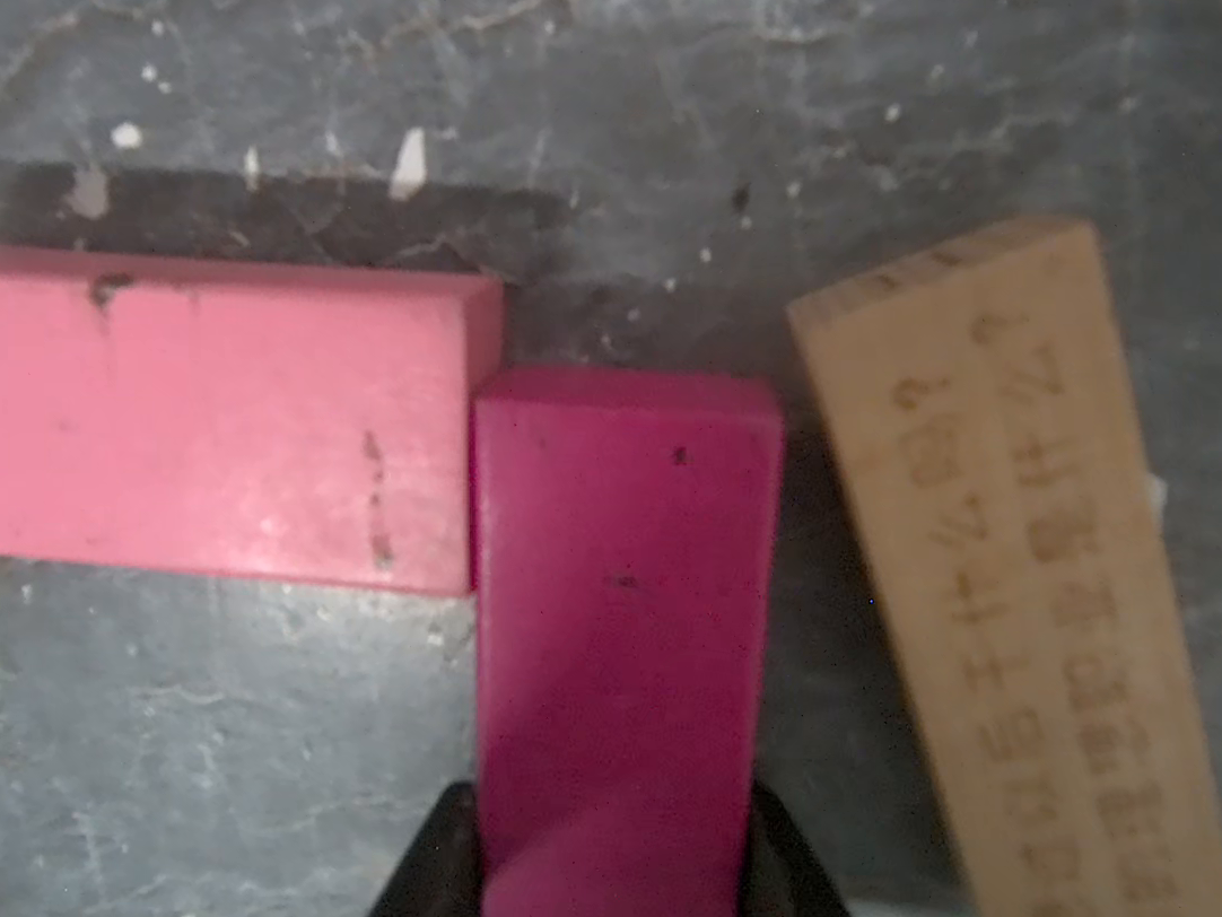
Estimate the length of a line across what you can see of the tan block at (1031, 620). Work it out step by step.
Physical size ≈ 2.5 cm
Edge pixels: (894, 654), (1173, 587)
Size in the image = √((1173 - 894)² + (654 - 587)²) = 287 px
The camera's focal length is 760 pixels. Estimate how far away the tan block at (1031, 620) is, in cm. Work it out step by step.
Distance from the camera = focal length · physical size / size in the image = 760 · 2.5 / 287 = 6.6 cm
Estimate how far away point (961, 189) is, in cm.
7.5
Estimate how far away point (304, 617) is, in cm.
9.5
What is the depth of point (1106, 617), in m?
0.070
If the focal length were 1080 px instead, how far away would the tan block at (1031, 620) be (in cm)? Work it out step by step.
Distance from the camera = focal length · physical size / size in the image = 1080 · 2.5 / 287 = 9.4 cm
